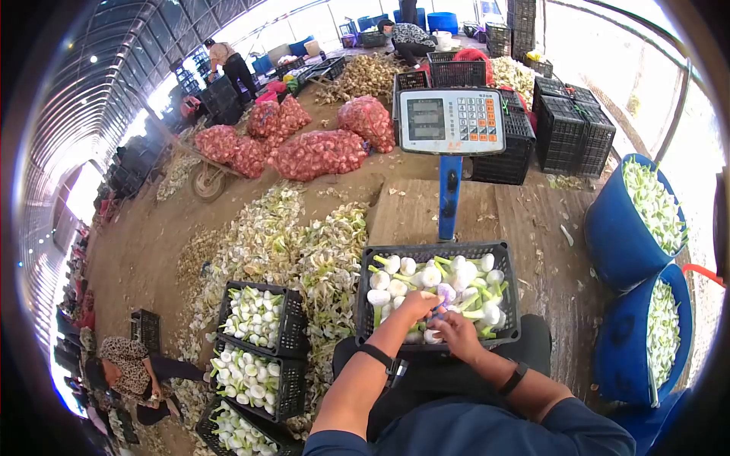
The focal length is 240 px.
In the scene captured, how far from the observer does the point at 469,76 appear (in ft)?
5.184

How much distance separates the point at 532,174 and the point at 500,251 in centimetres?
109.9

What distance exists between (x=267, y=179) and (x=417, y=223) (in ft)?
4.335

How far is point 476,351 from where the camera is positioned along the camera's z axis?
393 mm

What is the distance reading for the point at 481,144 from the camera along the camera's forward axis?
1.517ft

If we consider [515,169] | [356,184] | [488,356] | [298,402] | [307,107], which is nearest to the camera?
[488,356]

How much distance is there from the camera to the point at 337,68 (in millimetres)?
2650

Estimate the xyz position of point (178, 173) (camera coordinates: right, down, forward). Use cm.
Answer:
(-279.8, -71.5, 237.8)

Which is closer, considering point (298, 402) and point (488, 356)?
point (488, 356)

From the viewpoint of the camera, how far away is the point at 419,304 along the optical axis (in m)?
0.500

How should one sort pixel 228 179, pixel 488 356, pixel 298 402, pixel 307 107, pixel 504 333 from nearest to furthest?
pixel 488 356 → pixel 504 333 → pixel 298 402 → pixel 228 179 → pixel 307 107

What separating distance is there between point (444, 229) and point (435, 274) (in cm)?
23.2

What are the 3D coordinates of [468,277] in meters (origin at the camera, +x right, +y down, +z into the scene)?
(0.265, 0.151, 0.626)

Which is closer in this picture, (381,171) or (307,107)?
(381,171)

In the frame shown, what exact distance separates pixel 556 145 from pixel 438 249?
1224 mm

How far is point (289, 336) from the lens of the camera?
2.859 ft

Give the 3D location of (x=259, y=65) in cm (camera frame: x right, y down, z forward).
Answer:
(-251.2, -343.1, 373.7)

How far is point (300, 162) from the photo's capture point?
1.452 metres

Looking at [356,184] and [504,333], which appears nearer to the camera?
[504,333]

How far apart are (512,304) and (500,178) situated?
2.631 ft

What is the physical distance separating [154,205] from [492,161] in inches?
157.74

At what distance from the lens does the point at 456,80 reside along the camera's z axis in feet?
5.289

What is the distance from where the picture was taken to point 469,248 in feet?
2.198
